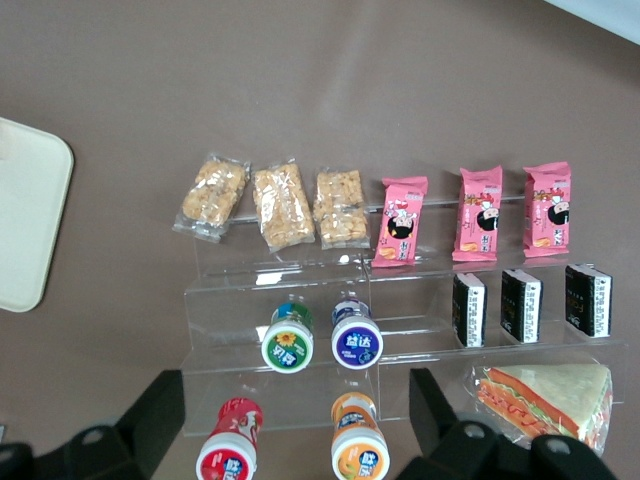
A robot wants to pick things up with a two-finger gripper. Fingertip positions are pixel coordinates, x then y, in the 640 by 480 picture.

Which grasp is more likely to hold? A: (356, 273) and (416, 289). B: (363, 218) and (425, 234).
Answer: B

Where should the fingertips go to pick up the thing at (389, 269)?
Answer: [[369, 223], [419, 230]]

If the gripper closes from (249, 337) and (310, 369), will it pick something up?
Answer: Yes

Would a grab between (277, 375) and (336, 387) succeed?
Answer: No

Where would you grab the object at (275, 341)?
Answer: [[256, 333], [321, 344]]

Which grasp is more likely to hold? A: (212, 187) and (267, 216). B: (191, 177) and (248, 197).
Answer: B

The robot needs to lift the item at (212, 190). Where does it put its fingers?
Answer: [[185, 185], [243, 209]]

